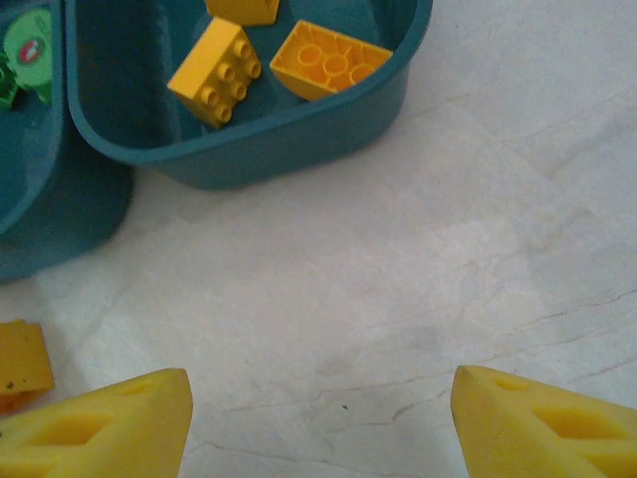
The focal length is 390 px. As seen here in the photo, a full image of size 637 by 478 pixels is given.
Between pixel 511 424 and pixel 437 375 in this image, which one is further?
pixel 437 375

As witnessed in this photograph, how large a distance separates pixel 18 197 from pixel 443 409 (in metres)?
0.282

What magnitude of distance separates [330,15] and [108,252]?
19.3cm

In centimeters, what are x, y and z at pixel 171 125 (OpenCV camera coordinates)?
(-8.6, -6.9, 23.5)

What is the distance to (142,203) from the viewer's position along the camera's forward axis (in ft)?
0.761

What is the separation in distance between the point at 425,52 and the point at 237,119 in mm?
113

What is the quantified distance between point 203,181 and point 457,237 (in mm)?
127

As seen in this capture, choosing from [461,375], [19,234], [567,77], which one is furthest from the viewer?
[567,77]

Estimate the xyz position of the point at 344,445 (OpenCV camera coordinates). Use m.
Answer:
(0.014, 0.092, 0.174)

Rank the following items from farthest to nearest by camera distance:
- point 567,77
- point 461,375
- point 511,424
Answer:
point 567,77 > point 461,375 > point 511,424

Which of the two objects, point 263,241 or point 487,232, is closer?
point 487,232

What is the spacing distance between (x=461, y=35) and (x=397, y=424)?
20.4cm

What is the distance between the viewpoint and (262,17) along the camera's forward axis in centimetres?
23.8

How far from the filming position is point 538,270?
0.175 metres

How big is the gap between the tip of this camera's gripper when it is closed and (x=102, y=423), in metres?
0.046

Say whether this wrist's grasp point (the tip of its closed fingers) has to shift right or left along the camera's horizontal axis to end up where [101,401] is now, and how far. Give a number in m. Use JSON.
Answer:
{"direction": "left", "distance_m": 0.042}

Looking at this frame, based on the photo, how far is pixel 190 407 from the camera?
0.308 feet

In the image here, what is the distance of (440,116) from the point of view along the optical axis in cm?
20.5

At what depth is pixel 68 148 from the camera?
0.174 m

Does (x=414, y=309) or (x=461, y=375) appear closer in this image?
(x=461, y=375)

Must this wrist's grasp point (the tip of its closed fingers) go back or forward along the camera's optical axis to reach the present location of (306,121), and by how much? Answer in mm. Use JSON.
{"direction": "forward", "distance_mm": 57}

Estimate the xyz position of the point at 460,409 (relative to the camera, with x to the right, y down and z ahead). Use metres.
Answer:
(0.033, 0.039, 0.089)

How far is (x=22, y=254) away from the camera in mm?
193

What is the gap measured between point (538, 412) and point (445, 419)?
0.111m

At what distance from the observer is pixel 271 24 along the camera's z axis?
0.243m

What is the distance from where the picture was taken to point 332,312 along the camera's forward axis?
191 mm

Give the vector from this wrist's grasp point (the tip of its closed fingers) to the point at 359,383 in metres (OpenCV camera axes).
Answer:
(0.020, 0.031, 0.087)
